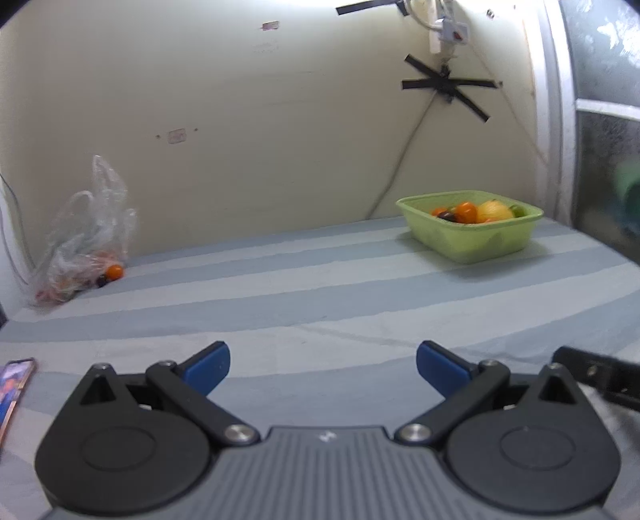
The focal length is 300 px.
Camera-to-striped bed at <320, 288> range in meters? 0.330
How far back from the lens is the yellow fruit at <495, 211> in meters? 0.341
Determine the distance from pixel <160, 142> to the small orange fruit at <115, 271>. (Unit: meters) 0.254
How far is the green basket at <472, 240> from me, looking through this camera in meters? 0.314
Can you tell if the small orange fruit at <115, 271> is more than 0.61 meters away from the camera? No.
